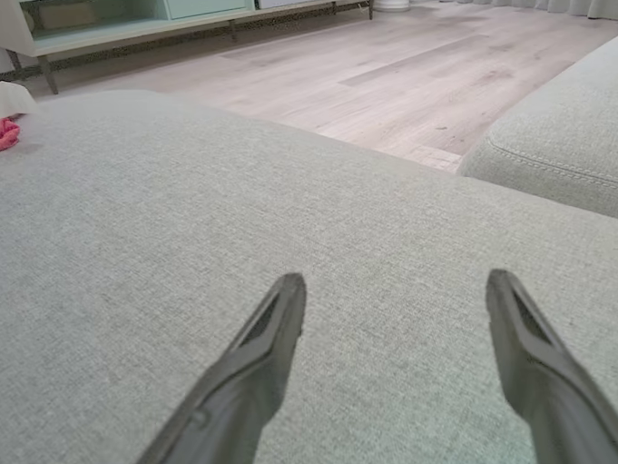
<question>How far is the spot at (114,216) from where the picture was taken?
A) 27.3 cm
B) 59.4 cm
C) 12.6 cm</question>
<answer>A) 27.3 cm</answer>
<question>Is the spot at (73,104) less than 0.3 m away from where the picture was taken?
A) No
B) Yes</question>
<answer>A) No</answer>
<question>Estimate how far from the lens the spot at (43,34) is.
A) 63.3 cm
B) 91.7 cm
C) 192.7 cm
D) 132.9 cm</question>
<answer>C) 192.7 cm</answer>
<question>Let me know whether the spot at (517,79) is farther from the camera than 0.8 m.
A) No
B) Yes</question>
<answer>B) Yes</answer>
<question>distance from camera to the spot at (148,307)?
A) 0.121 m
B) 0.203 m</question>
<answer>B) 0.203 m</answer>
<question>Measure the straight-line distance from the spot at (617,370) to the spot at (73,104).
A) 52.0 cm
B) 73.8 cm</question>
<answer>A) 52.0 cm</answer>
